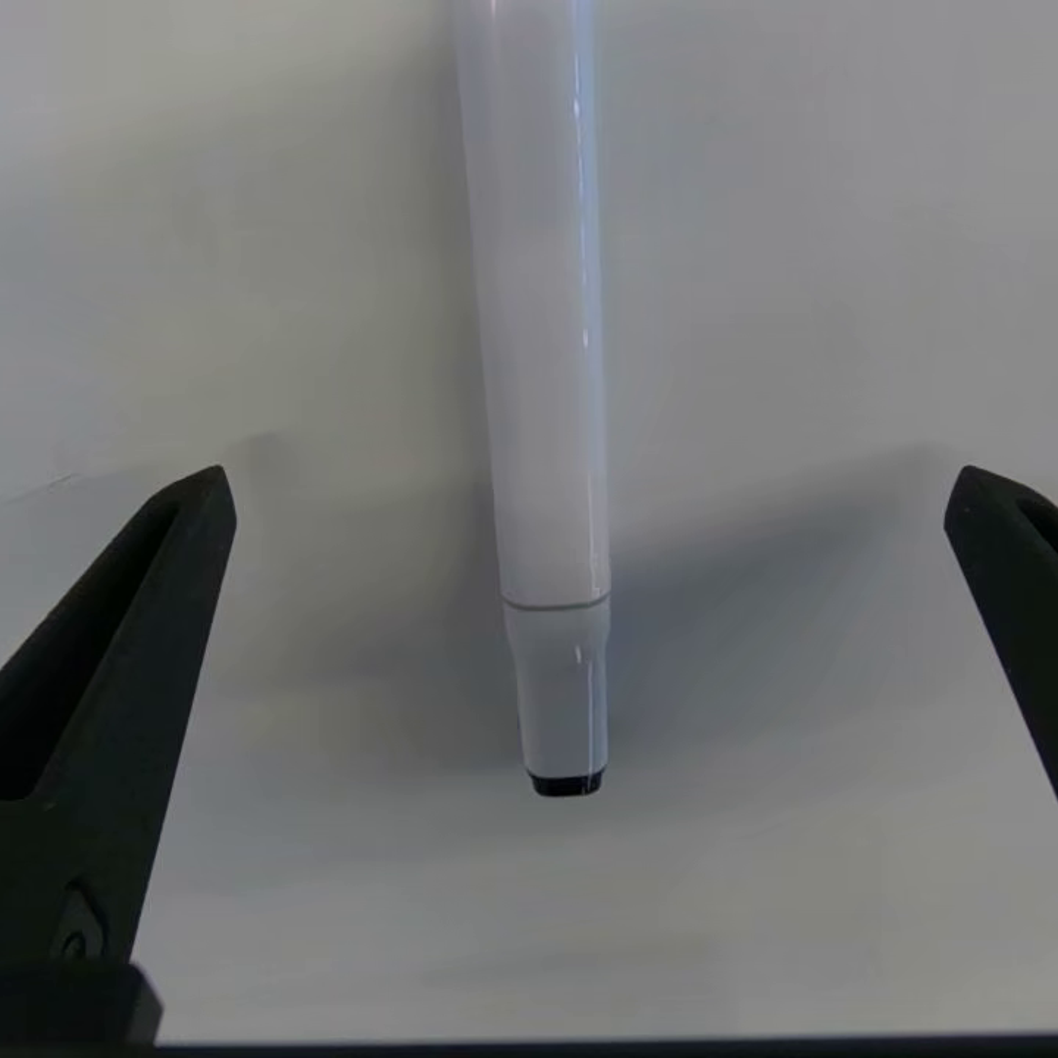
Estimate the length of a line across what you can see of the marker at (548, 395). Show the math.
True size ≈ 1.6 cm
Edge pixels: (485, 398), (604, 394)
Size in the image = sqrt((604 - 485)^2 + (398 - 394)^2) = 119 px
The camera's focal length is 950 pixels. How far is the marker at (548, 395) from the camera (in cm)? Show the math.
Distance from the camera = focal length * true size / size in the image = 950 * 1.6 / 119 = 12.8 cm
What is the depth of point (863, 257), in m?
0.132
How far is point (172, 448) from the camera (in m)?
0.143
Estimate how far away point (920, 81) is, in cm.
12.2
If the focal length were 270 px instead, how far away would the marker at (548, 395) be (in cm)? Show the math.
Distance from the camera = focal length * true size / size in the image = 270 * 1.6 / 119 = 3.6 cm
